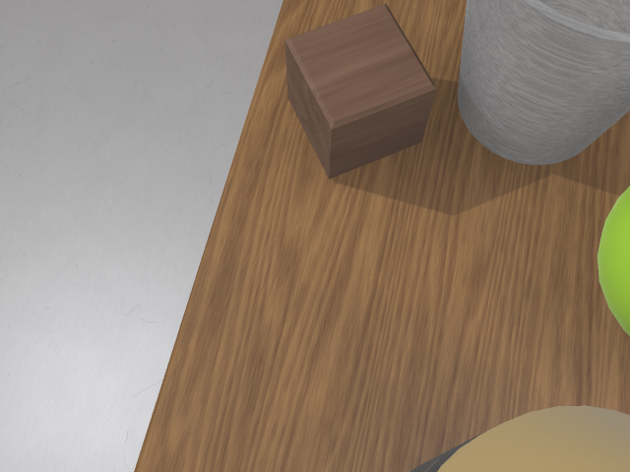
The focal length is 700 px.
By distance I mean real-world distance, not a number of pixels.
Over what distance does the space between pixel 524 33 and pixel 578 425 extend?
0.127 meters

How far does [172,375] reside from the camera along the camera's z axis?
9.50 inches

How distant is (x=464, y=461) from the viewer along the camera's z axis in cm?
11.5

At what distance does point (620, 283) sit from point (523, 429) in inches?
4.60

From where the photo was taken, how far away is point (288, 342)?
9.68 inches

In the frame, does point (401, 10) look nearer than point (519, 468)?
No

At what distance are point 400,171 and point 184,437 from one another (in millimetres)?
125

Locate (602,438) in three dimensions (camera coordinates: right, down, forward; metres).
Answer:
(0.042, 0.030, 0.104)

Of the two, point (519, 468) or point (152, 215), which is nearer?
point (519, 468)

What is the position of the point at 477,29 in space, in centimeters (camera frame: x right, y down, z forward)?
(5.2, -6.6, 22.4)

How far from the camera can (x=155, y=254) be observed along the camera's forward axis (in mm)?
1030

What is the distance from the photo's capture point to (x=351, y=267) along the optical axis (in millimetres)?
256

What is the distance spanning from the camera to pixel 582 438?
10.5 centimetres

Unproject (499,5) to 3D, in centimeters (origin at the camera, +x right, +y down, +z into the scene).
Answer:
(5.3, -6.6, 20.1)

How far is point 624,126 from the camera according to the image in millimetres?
280

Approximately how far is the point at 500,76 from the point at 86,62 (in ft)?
3.451

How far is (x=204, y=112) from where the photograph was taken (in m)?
1.121

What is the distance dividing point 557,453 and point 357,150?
0.552ft

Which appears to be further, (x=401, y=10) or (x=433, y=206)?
(x=401, y=10)

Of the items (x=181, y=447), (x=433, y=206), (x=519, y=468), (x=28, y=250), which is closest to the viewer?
(x=519, y=468)

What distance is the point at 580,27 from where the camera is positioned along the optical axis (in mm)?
186

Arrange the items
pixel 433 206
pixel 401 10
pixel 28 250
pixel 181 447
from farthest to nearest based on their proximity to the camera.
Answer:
pixel 28 250, pixel 401 10, pixel 433 206, pixel 181 447

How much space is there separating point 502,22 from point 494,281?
9.4cm
